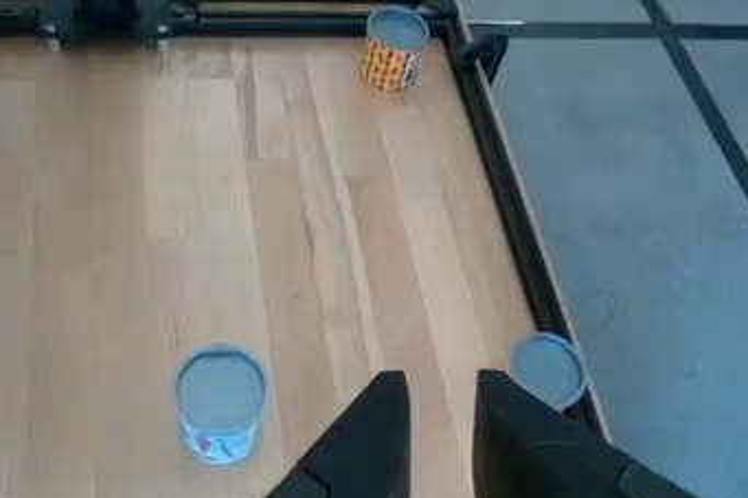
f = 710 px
- distance from camera to the orange can located at column 400, row 34: 28.7 inches
- length of the orange can located at column 400, row 34: 3.3 inches
- the orange can located at column 400, row 34 est. width: 2.2 inches
